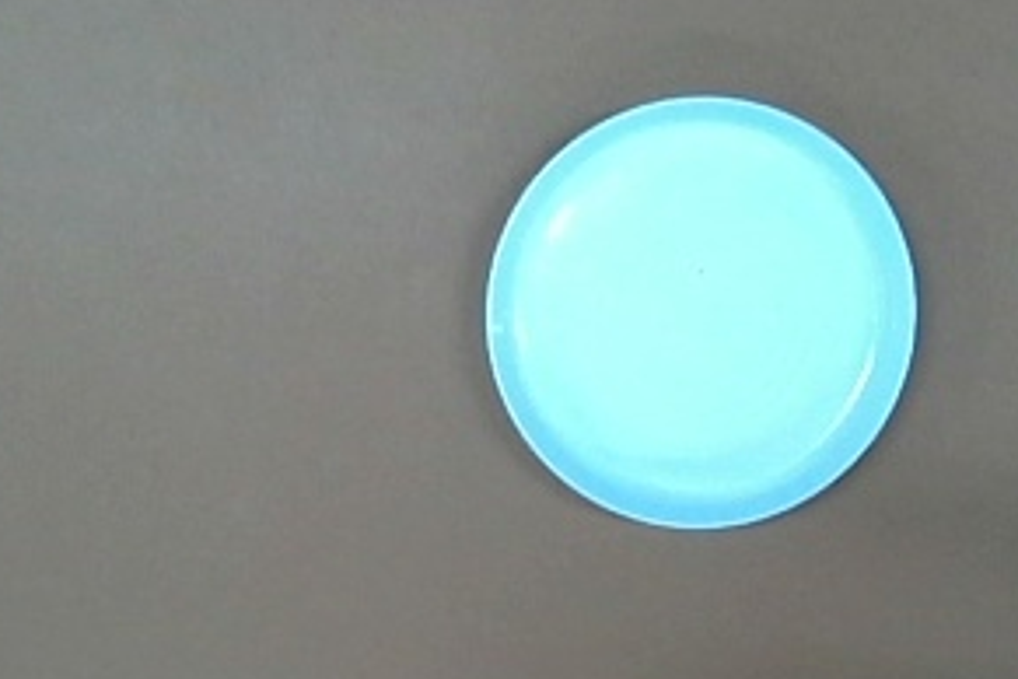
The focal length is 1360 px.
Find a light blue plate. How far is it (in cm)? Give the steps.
Location: (697, 295)
Endpoints: (701, 99), (701, 526)
Size in pixels = 526 - 99 = 427 px
Actual size ~ 18.4 cm
Distance = focal length * actual size / size in pixels = 1360 * 18.4 / 427 = 58.6 cm
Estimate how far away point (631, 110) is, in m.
0.575
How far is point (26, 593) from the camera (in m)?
0.638
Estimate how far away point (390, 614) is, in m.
0.633
